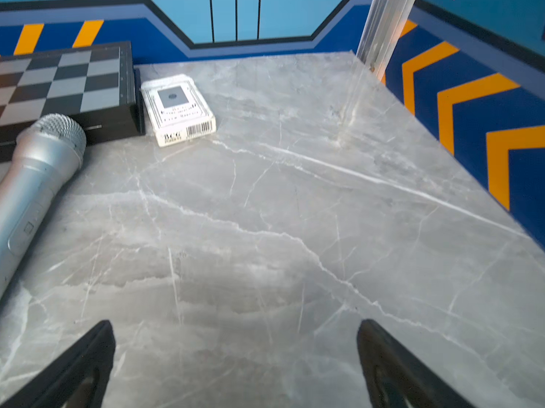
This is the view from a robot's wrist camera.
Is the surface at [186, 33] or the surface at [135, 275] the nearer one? The surface at [135, 275], by the look of it.
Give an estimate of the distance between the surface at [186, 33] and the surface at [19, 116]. I get 25.6 cm.
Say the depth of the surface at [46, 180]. It's about 16.7 cm away.
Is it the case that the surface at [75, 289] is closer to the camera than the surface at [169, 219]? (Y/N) Y
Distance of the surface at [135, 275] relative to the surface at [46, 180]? My estimate is 10.0 cm.
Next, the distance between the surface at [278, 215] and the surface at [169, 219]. It's about 9.1 cm.
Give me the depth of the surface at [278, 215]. Close to 21.2 cm.
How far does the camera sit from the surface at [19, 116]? Estimated at 19.5 cm.
